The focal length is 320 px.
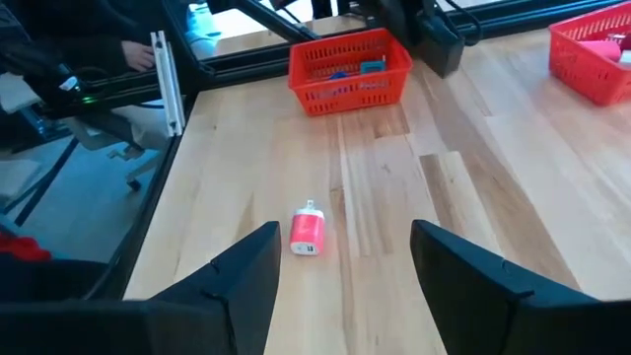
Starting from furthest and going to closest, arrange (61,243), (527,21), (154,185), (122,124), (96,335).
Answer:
1. (61,243)
2. (122,124)
3. (527,21)
4. (154,185)
5. (96,335)

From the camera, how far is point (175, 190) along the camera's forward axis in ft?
1.31

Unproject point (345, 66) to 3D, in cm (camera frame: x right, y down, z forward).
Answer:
(3.5, -16.9, 48.5)

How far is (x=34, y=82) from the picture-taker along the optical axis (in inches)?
20.47

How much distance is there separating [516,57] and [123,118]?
1.21 metres

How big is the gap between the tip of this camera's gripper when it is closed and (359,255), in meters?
0.20

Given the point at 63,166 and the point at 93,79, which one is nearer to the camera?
the point at 93,79

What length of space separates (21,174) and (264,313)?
86.3cm

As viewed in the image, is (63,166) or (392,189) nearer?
(392,189)

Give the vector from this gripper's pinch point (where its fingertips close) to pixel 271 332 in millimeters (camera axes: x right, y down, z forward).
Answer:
(-53, 112, 159)

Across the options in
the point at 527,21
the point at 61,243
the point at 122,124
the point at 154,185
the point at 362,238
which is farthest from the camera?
the point at 61,243

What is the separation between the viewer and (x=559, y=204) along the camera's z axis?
295mm

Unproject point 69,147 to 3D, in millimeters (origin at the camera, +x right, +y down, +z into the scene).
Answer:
(-1639, -196, 2050)

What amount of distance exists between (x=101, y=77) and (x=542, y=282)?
2.331ft

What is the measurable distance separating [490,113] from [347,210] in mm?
216

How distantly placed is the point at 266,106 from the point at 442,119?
0.815 ft

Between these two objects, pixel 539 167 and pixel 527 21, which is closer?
pixel 539 167

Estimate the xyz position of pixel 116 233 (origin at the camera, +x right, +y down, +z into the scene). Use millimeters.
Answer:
(-968, 262, 1494)

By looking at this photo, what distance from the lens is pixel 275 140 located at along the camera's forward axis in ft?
1.39

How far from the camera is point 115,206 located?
1.61m

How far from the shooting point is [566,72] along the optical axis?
385 millimetres

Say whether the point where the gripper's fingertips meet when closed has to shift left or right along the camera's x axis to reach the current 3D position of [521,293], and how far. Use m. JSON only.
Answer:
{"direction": "right", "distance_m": 0.027}

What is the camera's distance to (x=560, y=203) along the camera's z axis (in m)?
0.29

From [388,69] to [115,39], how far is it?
105.7 centimetres

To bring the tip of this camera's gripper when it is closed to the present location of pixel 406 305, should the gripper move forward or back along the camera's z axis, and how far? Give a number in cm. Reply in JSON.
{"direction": "forward", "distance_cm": 15.3}

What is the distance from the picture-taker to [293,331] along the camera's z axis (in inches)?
10.44

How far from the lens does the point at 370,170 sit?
0.36m
